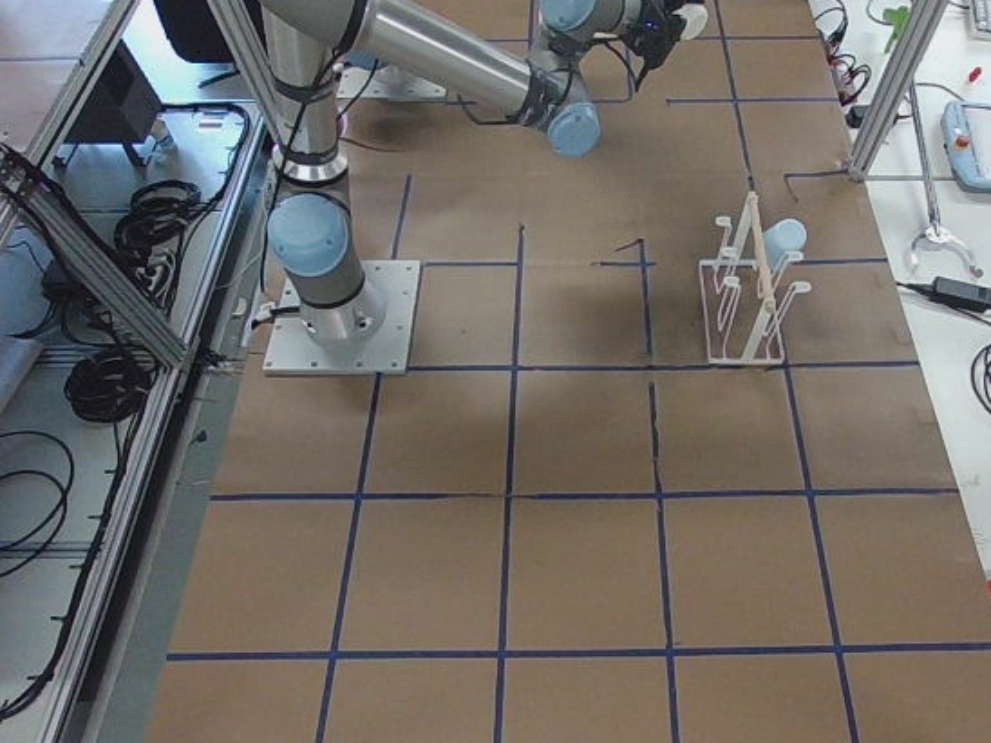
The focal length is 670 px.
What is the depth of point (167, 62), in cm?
289.2
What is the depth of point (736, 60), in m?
1.615
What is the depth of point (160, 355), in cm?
193.2
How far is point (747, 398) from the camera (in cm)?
114.7
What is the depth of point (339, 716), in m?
0.907
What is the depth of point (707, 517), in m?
1.042
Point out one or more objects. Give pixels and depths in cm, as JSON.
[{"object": "black power adapter", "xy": [955, 290], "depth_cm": 133.0}, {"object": "aluminium frame post", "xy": [926, 13], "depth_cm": 110.3}, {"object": "blue teach pendant", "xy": [990, 149], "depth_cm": 151.8}]
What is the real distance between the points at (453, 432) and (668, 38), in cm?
70.6
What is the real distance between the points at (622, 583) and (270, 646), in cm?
51.4
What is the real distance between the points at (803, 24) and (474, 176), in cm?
96.2
